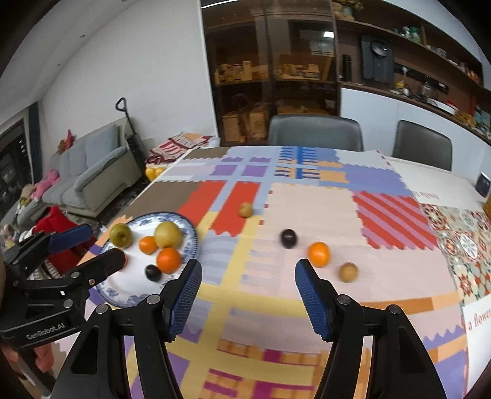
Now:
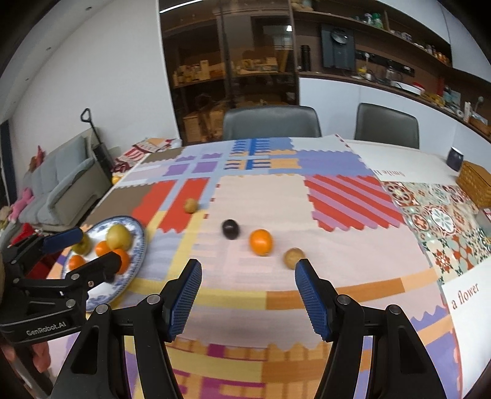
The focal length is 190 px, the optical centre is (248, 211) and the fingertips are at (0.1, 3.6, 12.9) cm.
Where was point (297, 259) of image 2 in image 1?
[352, 273]
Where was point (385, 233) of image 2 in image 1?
[422, 255]
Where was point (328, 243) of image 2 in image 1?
[375, 260]
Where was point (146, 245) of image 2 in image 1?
[199, 247]
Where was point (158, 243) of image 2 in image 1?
[211, 245]
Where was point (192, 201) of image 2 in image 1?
[248, 206]
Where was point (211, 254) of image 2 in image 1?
[268, 261]
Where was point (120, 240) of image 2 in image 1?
[171, 238]
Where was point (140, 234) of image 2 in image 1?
[191, 233]
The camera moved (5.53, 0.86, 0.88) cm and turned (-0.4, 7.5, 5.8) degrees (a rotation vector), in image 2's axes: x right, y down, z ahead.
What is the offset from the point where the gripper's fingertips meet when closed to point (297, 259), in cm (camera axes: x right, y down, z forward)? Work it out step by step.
In image 1: (352, 273)
Lens distortion: too large to triangulate
Depth by eye ≈ 22.2 cm
Right of the camera ≈ 5.9 cm
Down from the camera ≈ 5.9 cm
Offset = (right, down, depth) - fingertips = (5.9, 5.9, 22.2) - (0.1, 3.6, 12.9) = (5.8, 2.3, 9.3) cm
Between the fingers? no
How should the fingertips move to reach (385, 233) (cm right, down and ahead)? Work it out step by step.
In image 1: (422, 255)
Lens distortion: too large to triangulate
Depth by eye ≈ 25.4 cm
Right of the camera ≈ 22.8 cm
Down from the camera ≈ 3.7 cm
Offset = (right, down, depth) - fingertips = (22.8, 3.7, 25.4) - (0.1, 3.6, 12.9) = (22.7, 0.1, 12.5) cm
Between the fingers? no
